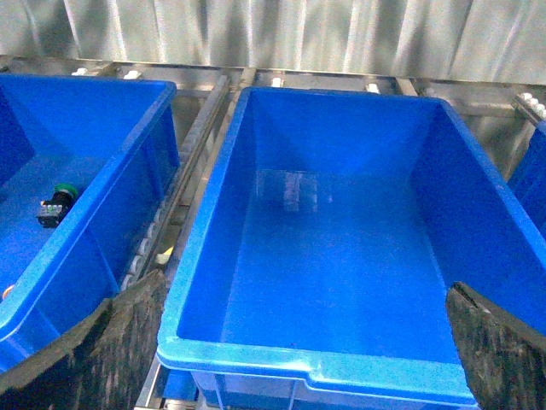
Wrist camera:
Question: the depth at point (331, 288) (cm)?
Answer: The depth is 50.0 cm.

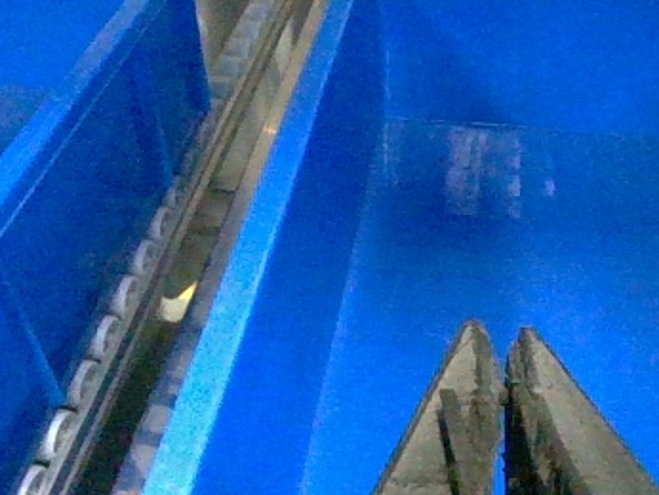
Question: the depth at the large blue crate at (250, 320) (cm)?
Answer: The depth is 33.4 cm.

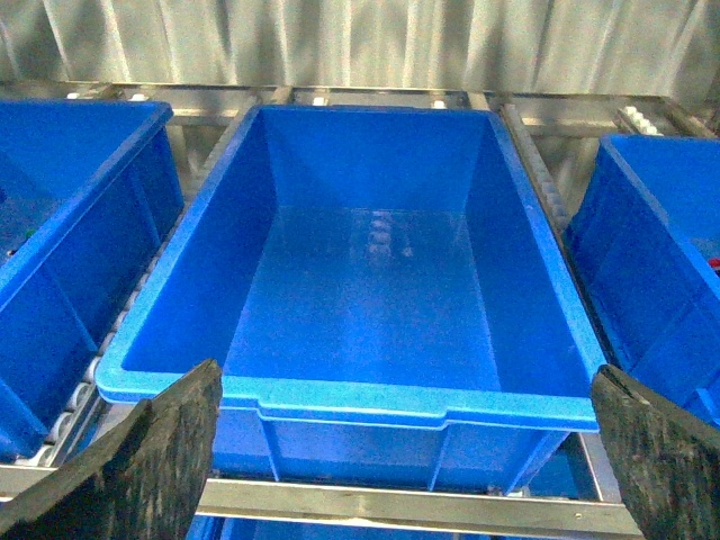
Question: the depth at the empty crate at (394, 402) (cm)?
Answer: The depth is 28.3 cm.

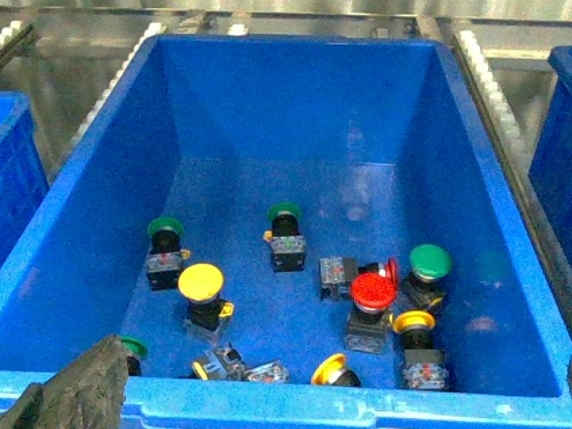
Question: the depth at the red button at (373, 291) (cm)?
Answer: The depth is 49.1 cm.

